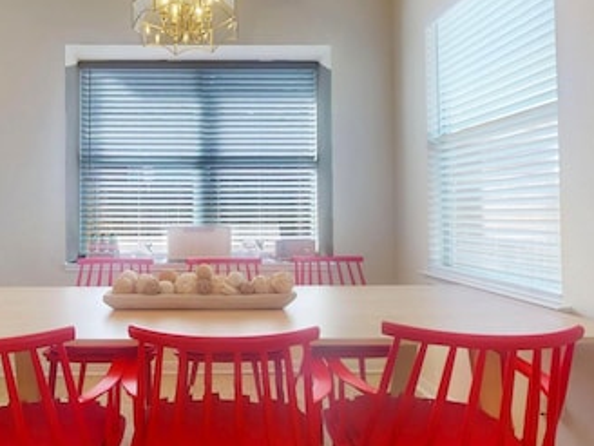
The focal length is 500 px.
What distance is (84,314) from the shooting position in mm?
1478

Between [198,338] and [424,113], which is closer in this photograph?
[198,338]

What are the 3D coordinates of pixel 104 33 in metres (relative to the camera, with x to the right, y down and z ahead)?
(-1.23, -1.21, 2.99)

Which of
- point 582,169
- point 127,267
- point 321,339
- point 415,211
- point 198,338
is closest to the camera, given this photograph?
point 198,338

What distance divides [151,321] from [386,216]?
89.7 inches

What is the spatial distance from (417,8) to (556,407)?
2.45 m

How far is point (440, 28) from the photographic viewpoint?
9.40ft

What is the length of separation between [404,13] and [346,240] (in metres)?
1.45

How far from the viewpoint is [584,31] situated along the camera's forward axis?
6.04 feet

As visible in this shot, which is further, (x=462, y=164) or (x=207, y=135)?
(x=207, y=135)

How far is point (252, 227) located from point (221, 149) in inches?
23.2

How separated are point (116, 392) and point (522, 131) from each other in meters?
1.83

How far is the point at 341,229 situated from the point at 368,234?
18cm

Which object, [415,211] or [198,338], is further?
[415,211]

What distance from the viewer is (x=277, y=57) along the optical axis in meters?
3.49

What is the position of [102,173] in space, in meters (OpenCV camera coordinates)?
(-1.35, -0.34, 3.30)

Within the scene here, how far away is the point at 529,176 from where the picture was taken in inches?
86.1

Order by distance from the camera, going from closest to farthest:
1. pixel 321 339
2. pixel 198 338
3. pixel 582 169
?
pixel 198 338, pixel 321 339, pixel 582 169

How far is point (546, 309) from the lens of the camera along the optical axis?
6.32 ft

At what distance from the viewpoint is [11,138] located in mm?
2884

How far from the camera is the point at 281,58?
11.6 feet

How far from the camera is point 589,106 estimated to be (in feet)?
6.01

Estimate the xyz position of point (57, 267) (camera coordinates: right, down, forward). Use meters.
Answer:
(-1.52, 0.29, 2.98)
